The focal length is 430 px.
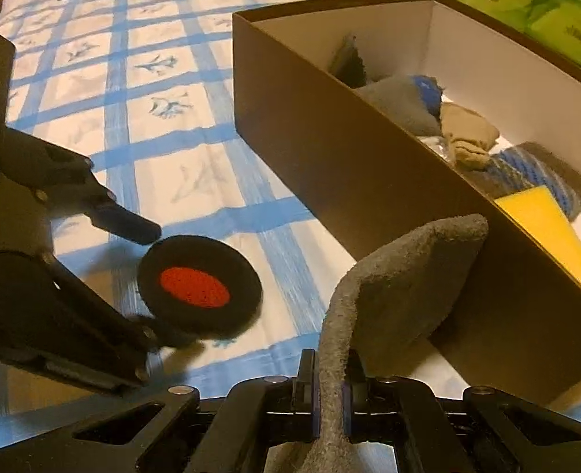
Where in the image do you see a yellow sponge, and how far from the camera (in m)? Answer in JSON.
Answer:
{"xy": [554, 232], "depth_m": 0.254}

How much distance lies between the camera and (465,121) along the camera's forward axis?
38.8 cm

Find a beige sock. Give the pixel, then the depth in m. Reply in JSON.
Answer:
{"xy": [468, 139], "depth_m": 0.369}

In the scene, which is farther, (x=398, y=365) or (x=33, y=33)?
(x=33, y=33)

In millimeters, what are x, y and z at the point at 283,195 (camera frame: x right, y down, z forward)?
(-5, -33, 346)

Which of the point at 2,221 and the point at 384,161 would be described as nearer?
the point at 2,221

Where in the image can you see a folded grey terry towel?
(404, 284)

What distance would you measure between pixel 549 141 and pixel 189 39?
473 millimetres

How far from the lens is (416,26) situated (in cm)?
42.7

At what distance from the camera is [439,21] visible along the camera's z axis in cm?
42.1

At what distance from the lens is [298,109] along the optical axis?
0.286m

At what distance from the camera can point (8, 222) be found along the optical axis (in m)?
0.164

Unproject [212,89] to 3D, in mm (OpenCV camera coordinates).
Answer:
(-87, -161, 452)

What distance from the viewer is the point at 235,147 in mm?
384

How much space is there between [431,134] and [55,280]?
1.090 ft

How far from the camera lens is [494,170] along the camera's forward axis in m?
0.348

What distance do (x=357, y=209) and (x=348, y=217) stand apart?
1.6 centimetres

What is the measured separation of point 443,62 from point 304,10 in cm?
18.9

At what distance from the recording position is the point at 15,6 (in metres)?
0.749

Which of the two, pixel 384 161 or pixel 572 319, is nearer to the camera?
pixel 572 319
